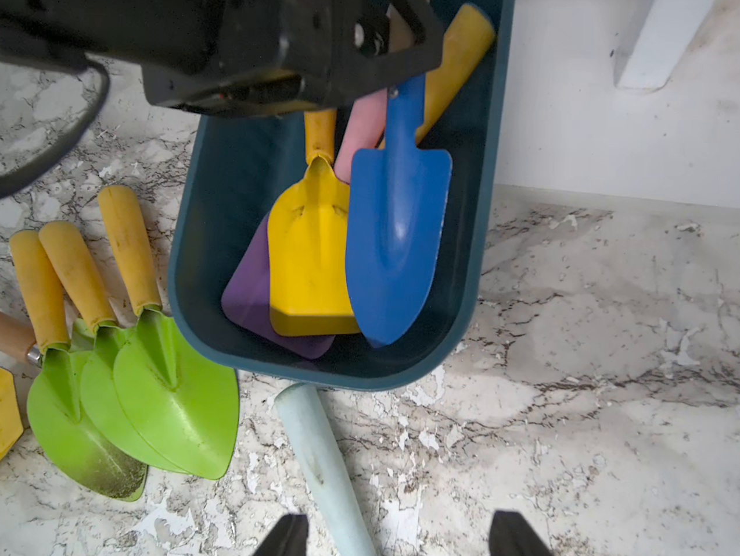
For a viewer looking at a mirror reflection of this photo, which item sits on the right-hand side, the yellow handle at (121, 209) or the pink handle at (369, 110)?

the yellow handle

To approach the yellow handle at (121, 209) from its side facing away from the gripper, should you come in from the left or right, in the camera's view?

left

